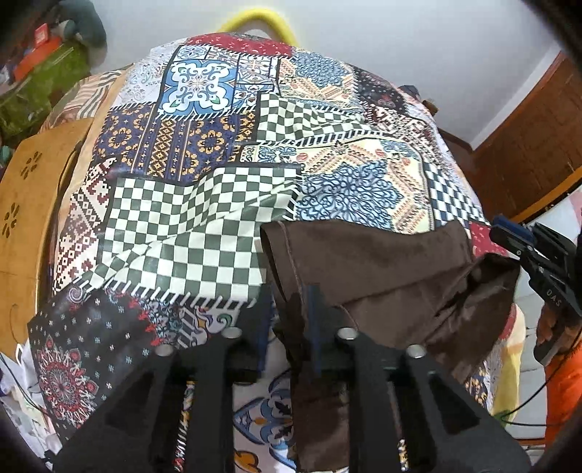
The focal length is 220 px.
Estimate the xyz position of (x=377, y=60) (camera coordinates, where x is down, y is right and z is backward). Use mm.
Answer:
(-1051, 520, -971)

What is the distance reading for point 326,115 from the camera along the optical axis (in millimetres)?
335

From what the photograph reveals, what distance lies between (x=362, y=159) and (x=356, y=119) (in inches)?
4.92

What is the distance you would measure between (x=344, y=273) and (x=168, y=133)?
319mm

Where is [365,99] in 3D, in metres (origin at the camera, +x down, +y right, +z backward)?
(-0.299, 0.162, -0.408)

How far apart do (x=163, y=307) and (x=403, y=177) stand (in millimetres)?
304

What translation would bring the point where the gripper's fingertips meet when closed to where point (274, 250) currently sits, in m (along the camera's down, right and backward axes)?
(-0.024, -0.011, -0.022)

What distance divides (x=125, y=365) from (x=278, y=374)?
0.138 metres

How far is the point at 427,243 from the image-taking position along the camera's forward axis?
189mm

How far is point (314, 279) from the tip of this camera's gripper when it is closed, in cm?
2.6

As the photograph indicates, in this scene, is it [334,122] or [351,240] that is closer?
[351,240]

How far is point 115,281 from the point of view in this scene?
0.159m

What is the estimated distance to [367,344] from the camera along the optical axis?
70 millimetres

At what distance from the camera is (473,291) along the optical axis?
155 millimetres

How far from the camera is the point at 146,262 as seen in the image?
177mm

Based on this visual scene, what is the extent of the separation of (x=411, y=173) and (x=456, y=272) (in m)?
0.144

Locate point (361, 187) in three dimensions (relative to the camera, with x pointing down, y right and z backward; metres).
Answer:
(-0.052, 0.076, -0.235)

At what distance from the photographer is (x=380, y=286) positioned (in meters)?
0.162

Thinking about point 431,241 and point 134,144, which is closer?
point 431,241

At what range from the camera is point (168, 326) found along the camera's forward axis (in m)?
0.163

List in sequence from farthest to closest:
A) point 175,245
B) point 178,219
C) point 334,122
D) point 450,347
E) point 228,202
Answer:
1. point 334,122
2. point 178,219
3. point 228,202
4. point 175,245
5. point 450,347

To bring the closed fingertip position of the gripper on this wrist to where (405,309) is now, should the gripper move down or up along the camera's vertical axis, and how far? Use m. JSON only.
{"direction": "down", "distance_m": 0.023}

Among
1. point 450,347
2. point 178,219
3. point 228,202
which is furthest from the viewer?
point 178,219

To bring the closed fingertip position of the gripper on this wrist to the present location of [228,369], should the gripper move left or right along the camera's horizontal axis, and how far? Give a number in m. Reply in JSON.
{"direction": "left", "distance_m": 0.020}

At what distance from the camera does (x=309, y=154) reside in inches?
11.04

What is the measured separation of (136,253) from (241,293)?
0.118 m

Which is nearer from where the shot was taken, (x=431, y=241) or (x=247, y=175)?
(x=431, y=241)
